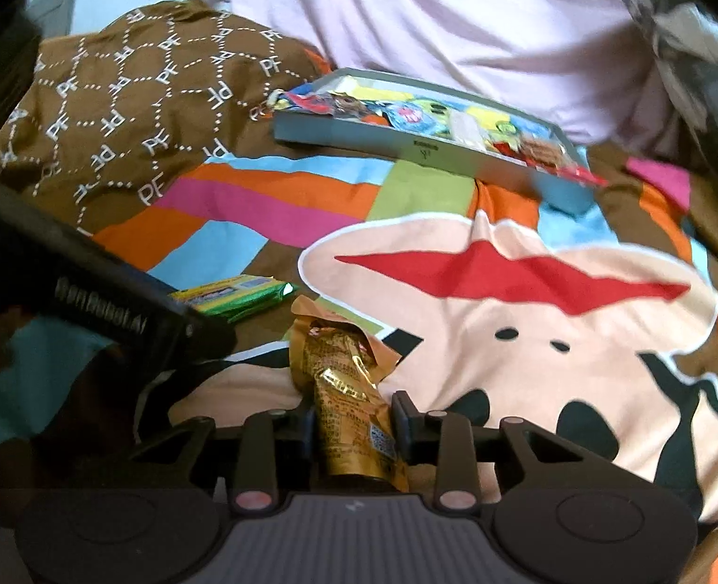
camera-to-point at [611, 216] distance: 27 centimetres
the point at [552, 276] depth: 23 centimetres
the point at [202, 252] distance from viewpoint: 25 centimetres
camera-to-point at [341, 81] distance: 48 centimetres
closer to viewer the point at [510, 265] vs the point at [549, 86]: the point at [510, 265]
